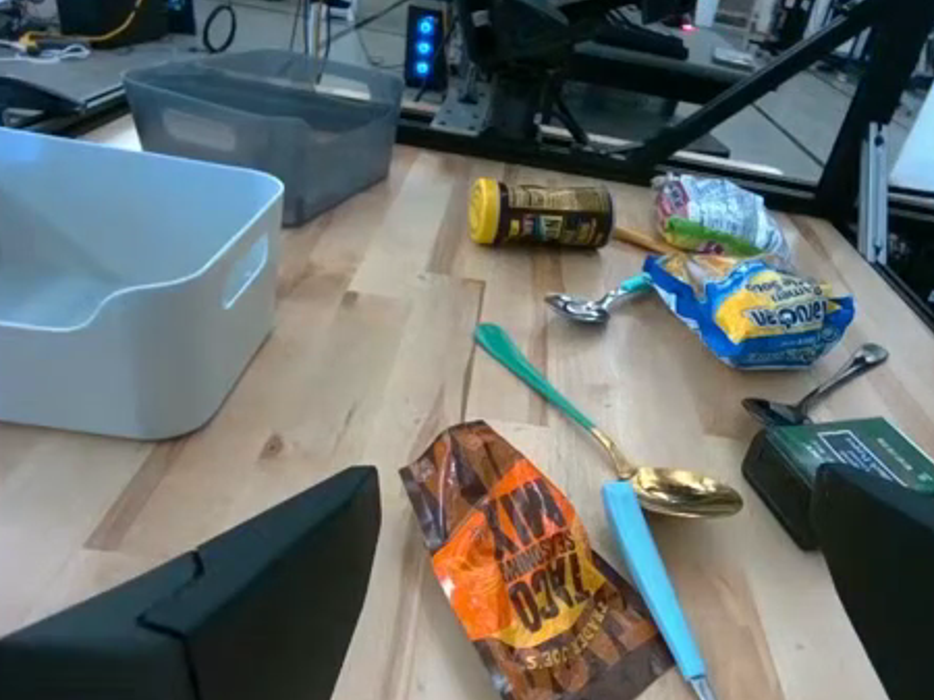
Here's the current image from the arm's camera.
Camera view: the white bin at [73, 256] left or right of the gripper?
Relative to the gripper, the white bin at [73, 256] is on the left.

Is the yellow lid right of the gripper or left of it?
With the gripper as reference, the yellow lid sits to the left.

Which horizontal and vertical shift centers the end effector on the orange-brown snack packet? In cm, please.
To point right at the orange-brown snack packet, I need to shift 0.7 centimetres to the left and 10.9 centimetres down.

How far does the arm still need to advance before the fingertips are even with the yellow lid? In cm, please.
To be level with the yellow lid, the gripper must still advance 42.3 centimetres.

if the hand moves 50 centimetres straight ahead, does it still fall short of the white bin at [73, 256]
True or false?
False

Forward gap along the gripper's axis between gripper tips and the orange-brown snack packet? In cm, please.
Looking down the gripper's axis, the fingertips are behind the orange-brown snack packet by 10.4 centimetres.

